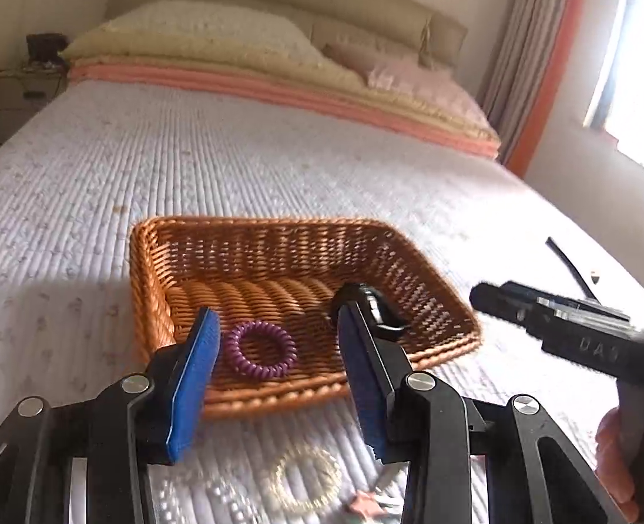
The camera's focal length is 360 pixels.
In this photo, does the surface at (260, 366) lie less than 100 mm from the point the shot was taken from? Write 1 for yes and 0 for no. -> 0
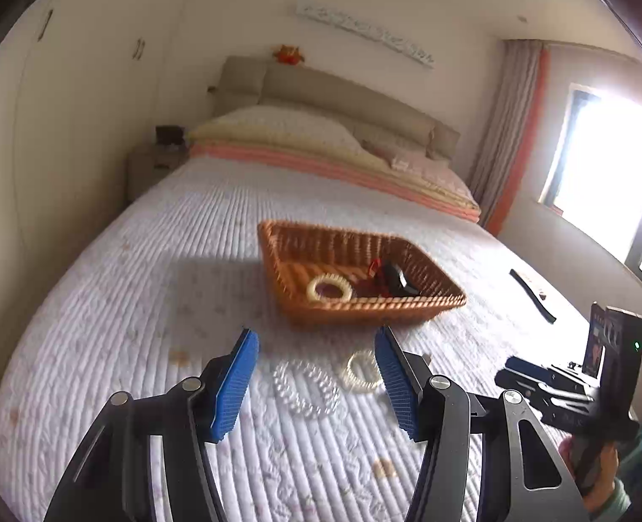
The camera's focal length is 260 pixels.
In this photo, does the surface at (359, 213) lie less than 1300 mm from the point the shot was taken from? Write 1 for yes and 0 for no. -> 1
